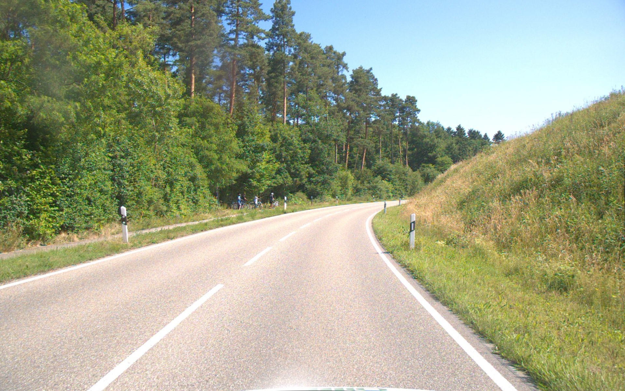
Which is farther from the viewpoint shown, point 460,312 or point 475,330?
point 460,312

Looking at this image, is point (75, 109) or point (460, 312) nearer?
point (460, 312)

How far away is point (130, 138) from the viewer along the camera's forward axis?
79.2ft

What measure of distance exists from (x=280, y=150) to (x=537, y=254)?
58.0 m

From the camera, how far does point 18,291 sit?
7.74m

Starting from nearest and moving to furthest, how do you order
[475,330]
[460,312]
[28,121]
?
[475,330]
[460,312]
[28,121]

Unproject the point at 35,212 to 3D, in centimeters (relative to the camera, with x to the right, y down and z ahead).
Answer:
(-895, 61, 1670)

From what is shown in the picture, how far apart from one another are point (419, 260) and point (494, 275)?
183 cm

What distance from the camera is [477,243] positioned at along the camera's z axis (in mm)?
12745

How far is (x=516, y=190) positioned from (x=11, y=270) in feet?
46.1

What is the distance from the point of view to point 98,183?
68.4ft

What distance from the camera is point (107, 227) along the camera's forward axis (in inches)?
842

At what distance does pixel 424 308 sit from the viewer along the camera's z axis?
7.19 m

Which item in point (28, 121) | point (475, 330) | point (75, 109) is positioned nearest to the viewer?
point (475, 330)

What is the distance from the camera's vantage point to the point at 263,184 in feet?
202

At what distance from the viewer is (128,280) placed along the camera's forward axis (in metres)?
8.84

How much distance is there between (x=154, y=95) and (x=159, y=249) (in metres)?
14.5

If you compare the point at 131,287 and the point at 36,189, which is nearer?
the point at 131,287

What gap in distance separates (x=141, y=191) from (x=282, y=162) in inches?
1848

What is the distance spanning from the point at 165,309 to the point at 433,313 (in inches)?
137

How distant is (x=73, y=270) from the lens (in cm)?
990

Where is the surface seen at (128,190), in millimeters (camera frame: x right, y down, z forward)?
(-8504, -67, 23671)

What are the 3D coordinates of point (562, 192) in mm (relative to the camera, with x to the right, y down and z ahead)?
(6335, 8, 13619)
